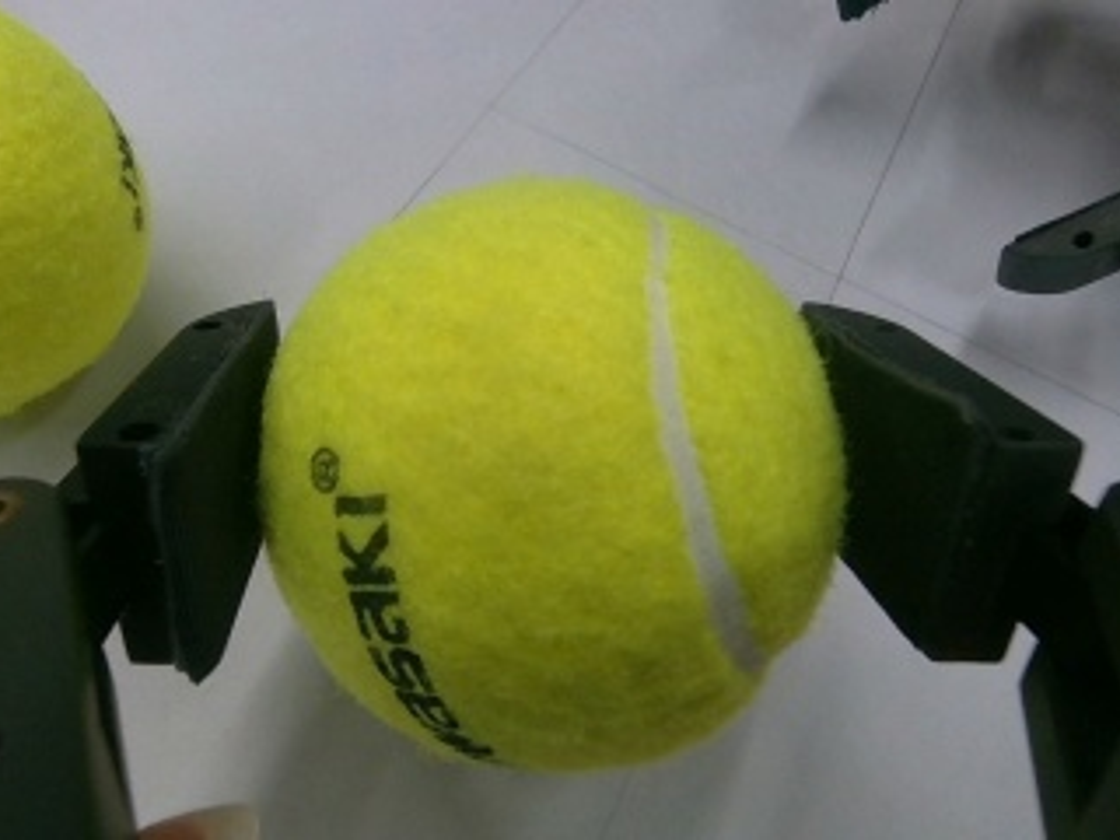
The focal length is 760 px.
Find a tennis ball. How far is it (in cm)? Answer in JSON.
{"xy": [551, 463], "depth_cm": 6.1}
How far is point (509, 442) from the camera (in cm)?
6.1
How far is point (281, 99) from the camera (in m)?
0.181
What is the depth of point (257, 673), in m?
0.123
